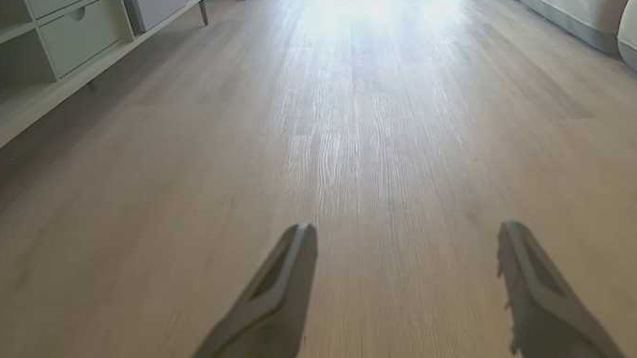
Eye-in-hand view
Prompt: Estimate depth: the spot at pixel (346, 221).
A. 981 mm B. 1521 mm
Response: A

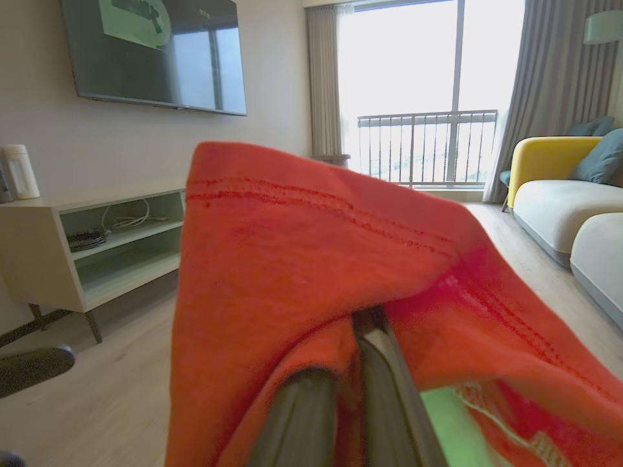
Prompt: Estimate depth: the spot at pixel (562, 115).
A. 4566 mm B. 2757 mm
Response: B

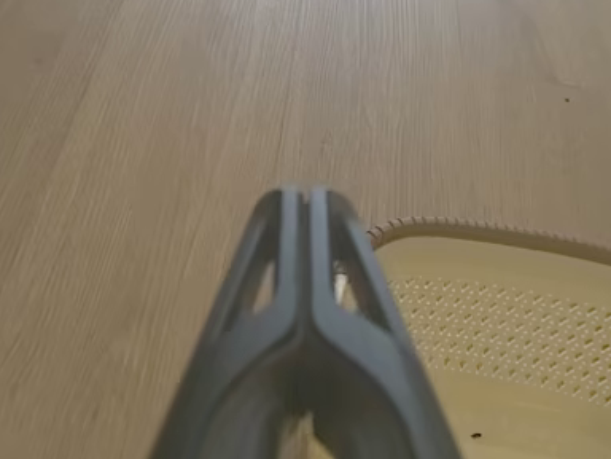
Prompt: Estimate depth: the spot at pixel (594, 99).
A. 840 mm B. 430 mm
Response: A

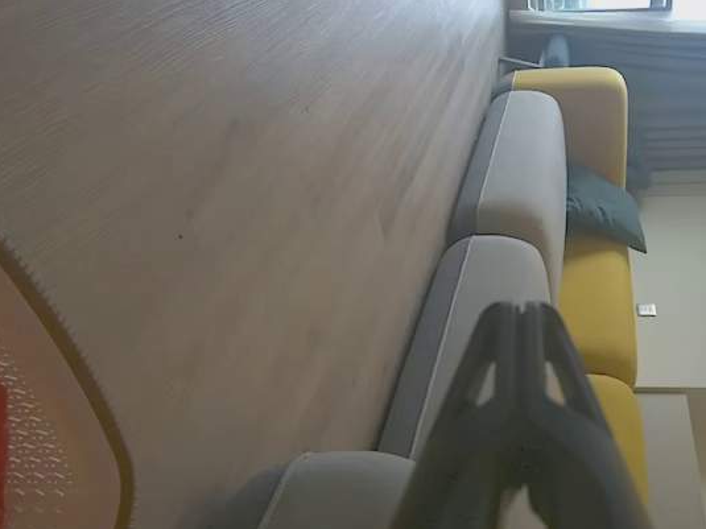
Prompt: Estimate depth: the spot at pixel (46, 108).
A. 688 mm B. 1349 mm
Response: A

